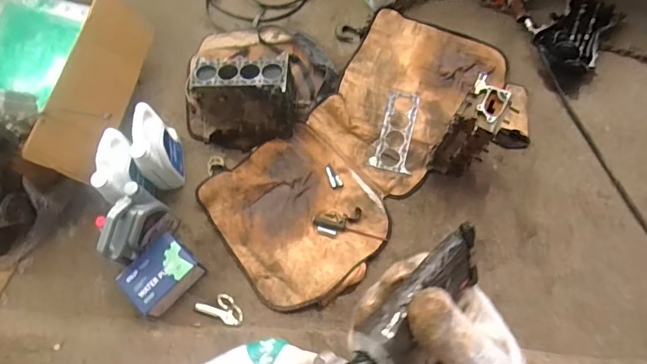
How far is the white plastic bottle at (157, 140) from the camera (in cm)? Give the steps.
Opposite edges: (137, 103), (175, 189)
Actual size ≈ 31.5 cm
Apparent size = √((175 - 137)² + (189 - 103)²) = 94 px
Focal length ≈ 460 px
Distance from the camera = focal length × actual size / apparent size = 460 × 31.5 / 94 = 154.1 cm
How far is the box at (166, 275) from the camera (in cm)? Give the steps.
Opposite edges: (132, 303), (187, 249)
Actual size ≈ 24.9 cm
Apparent size = √((187 - 132)² + (303 - 249)²) = 77 px
Distance from the camera = focal length × actual size / apparent size = 460 × 24.9 / 77 = 148.8 cm
